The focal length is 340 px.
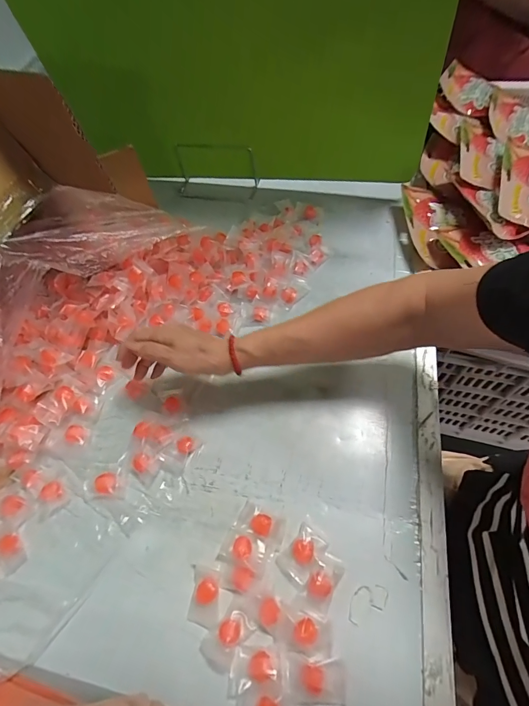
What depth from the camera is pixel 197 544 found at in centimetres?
36.7

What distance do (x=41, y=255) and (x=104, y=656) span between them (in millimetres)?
442

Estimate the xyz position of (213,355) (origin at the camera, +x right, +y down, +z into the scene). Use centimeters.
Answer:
(-5.4, 0.3, 36.7)

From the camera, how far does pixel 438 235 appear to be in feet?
1.781

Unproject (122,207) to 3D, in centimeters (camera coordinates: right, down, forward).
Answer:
(-23.0, -23.4, 55.6)

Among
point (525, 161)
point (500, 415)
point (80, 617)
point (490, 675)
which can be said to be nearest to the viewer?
point (490, 675)

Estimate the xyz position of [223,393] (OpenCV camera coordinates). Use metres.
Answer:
(-0.054, 0.053, 0.452)

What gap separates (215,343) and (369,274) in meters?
0.295

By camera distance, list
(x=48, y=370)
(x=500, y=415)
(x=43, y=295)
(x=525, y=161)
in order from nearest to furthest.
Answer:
(x=48, y=370), (x=43, y=295), (x=525, y=161), (x=500, y=415)

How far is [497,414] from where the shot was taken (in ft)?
3.063

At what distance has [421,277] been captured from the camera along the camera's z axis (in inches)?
13.19

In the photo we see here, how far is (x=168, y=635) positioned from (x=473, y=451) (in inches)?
41.84

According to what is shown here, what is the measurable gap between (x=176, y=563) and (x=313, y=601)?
0.143 meters

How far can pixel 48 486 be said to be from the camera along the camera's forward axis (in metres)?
0.398

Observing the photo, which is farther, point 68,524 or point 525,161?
point 525,161

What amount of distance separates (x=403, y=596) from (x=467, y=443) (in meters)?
0.914

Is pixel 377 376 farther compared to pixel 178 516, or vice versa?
pixel 377 376

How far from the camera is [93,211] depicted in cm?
53.1

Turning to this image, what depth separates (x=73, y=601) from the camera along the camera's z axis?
0.352 metres

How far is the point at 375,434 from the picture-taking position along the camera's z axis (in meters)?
0.408

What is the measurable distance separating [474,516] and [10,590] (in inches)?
19.33

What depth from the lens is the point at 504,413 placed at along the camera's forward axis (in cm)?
92.3
